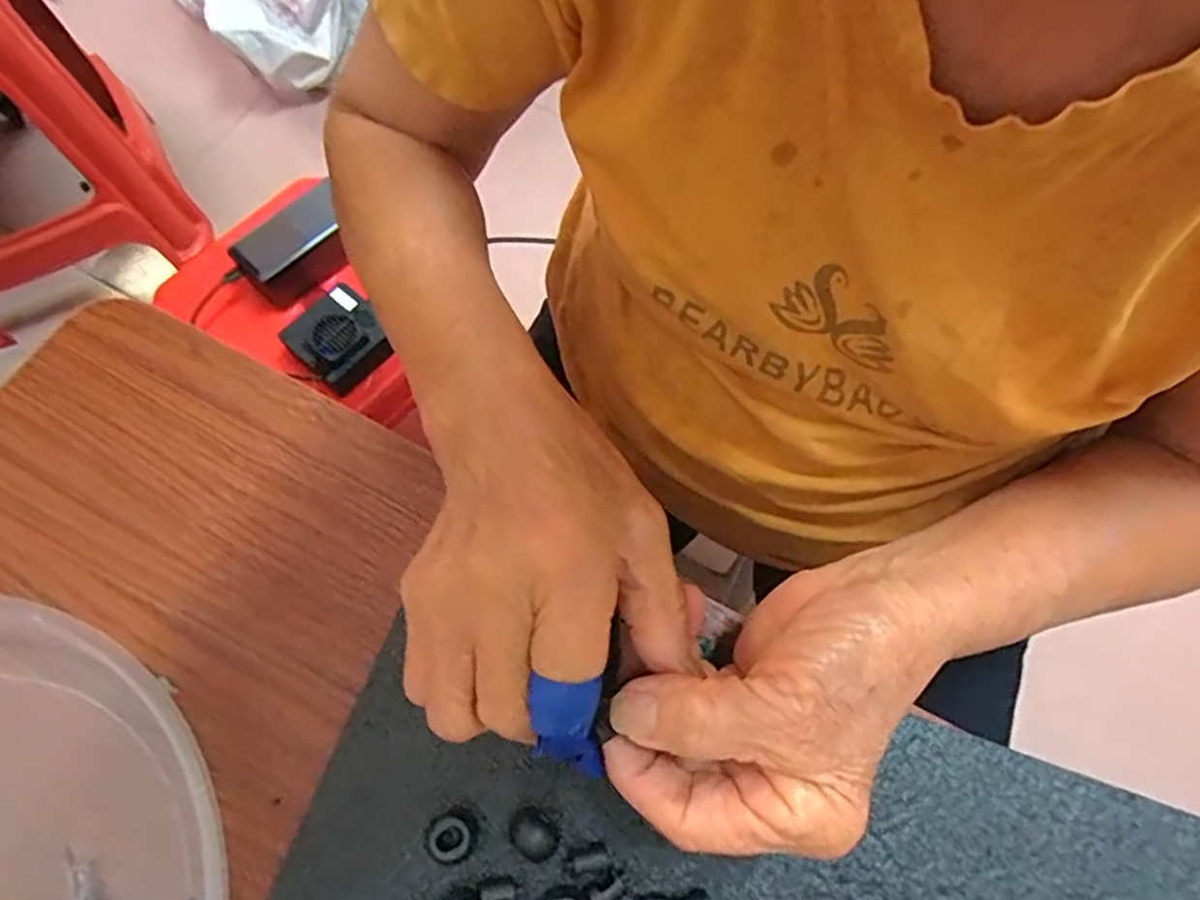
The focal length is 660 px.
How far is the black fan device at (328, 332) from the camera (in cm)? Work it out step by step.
Opposite edges: (302, 364), (369, 303)
Actual size ≈ 7.9 cm
Apparent size = √((369 − 302)² + (364 − 303)²) = 91 px
Depth = focal length × actual size / apparent size = 660 × 7.9 / 91 = 57.3 cm
